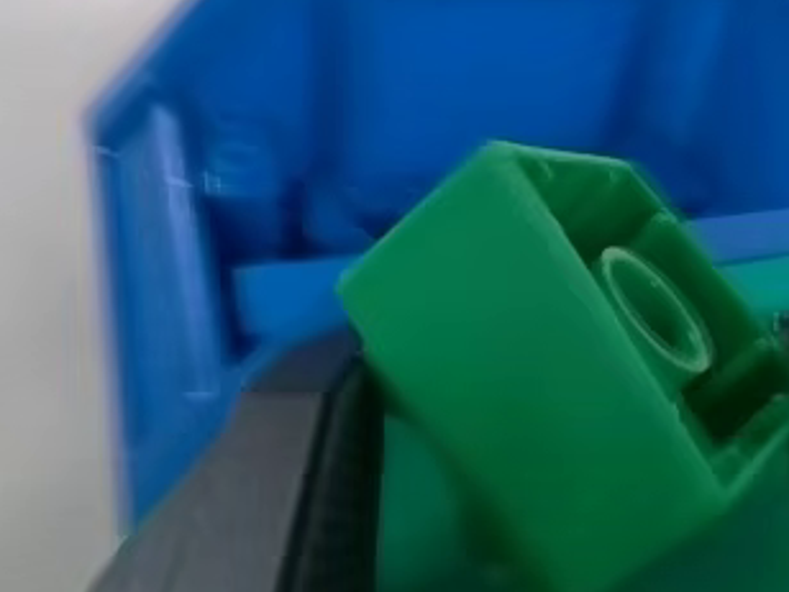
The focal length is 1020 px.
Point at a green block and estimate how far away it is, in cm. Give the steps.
Pixel: (544, 319)
Edges: (434, 192), (704, 527)
Apparent size = √((704 − 434)² + (527 − 192)²) = 430 px
Physical size ≈ 3.4 cm
Distance = focal length × physical size ÷ apparent size = 1020 × 3.4 ÷ 430 = 8.1 cm
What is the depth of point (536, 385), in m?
0.082
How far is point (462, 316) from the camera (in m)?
0.084
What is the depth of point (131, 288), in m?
0.201
